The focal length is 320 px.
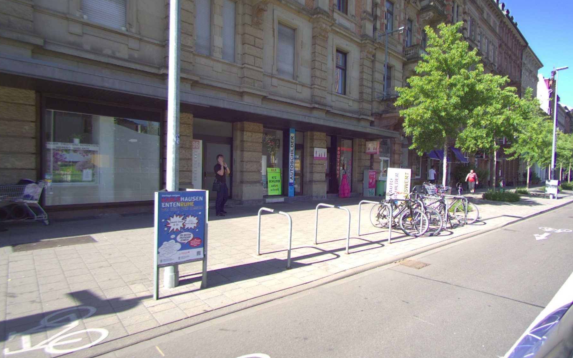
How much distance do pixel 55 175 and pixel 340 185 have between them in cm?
1181

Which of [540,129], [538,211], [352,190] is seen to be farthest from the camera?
[540,129]

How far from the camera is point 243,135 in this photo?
39.3 feet

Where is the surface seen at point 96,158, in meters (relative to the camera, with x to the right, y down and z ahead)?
(-5.36, -0.56, 8.88)

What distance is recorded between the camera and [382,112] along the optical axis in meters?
18.0

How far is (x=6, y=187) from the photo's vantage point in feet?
22.6

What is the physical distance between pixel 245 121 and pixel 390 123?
9763 mm

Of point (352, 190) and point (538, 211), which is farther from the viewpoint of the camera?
point (352, 190)

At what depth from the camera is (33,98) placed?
7.64m

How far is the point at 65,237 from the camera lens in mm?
6283

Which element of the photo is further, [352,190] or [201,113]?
[352,190]

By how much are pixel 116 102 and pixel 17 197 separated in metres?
3.30

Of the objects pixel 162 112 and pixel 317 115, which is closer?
pixel 162 112

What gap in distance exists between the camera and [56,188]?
8.00m

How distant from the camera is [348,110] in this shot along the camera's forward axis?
54.0 ft

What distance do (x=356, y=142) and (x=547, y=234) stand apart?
10.1 m

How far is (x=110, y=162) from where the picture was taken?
884 cm

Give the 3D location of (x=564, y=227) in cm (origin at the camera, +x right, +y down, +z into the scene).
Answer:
(841, 142, 970)

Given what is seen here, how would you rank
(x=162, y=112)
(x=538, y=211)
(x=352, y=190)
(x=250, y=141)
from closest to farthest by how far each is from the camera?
(x=162, y=112) < (x=250, y=141) < (x=538, y=211) < (x=352, y=190)

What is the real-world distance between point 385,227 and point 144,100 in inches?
292

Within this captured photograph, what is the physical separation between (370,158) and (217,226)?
39.6 ft

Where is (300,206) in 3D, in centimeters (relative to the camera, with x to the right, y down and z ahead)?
(54, 100, 1187)

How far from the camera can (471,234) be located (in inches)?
332
